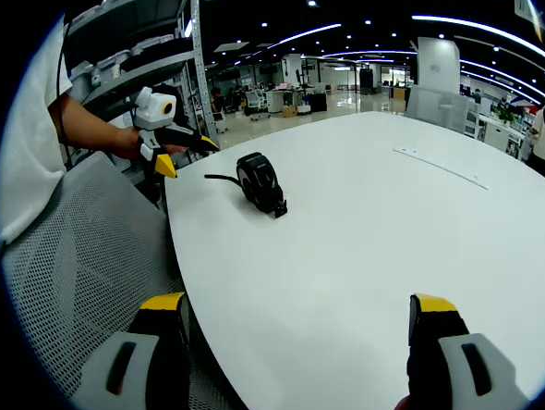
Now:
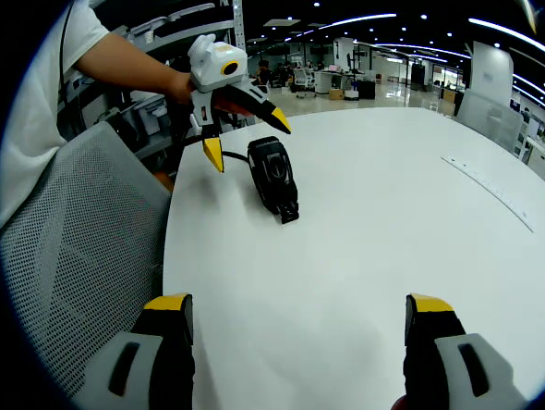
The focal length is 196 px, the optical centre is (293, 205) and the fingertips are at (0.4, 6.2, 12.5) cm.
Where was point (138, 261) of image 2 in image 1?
[151, 279]
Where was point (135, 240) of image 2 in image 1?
[145, 259]
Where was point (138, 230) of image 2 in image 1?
[145, 250]
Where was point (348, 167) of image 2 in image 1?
[316, 172]
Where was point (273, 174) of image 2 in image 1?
[264, 179]
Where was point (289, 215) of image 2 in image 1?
[281, 210]
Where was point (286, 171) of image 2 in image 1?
[272, 177]
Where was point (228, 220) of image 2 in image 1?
[228, 224]
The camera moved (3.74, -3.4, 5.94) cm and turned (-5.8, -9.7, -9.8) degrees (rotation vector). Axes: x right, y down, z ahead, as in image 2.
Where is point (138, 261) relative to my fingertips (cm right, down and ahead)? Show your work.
In image 1: (151, 279)
Lens distortion: too large to triangulate
Depth by eye ≈ 19.2 cm
Right of the camera ≈ -20.7 cm
Down from the camera ≈ 7.4 cm
From the fingertips = (right, down, depth) − fingertips = (-20.7, 7.4, 19.2) − (0.4, 6.2, 12.5) = (-21.1, 1.2, 6.7) cm
Between the fingers? no
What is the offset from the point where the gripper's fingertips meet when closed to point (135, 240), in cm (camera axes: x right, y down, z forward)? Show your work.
In image 1: (145, 259)
Lens distortion: too large to triangulate
Depth by eye ≈ 20.5 cm
Right of the camera ≈ -22.2 cm
Down from the camera ≈ 4.9 cm
From the fingertips = (right, down, depth) − fingertips = (-22.2, 4.9, 20.5) − (0.4, 6.2, 12.5) = (-22.6, -1.3, 8.0) cm
Between the fingers? no
